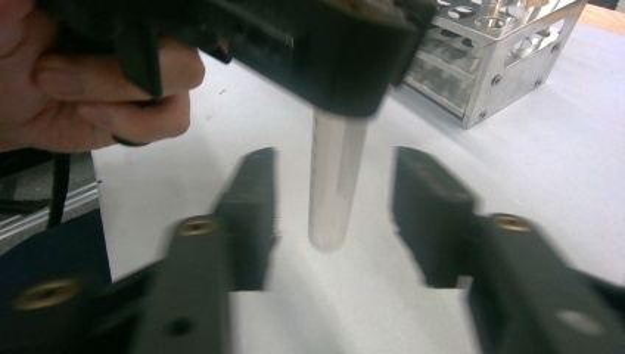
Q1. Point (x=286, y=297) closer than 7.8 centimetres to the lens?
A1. No.

